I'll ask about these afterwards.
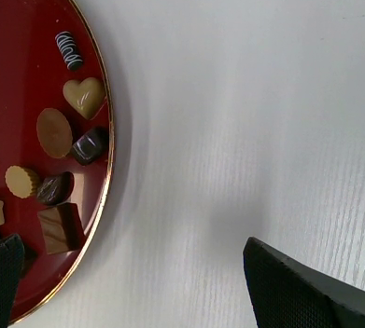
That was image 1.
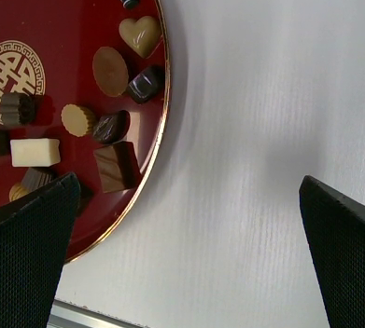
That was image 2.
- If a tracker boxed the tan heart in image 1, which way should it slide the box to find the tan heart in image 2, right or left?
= right
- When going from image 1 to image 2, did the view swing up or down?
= down
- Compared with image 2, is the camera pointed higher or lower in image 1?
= higher
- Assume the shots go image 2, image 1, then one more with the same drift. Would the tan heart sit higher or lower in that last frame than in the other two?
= lower
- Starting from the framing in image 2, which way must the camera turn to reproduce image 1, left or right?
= right
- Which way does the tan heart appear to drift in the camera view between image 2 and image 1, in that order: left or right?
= left
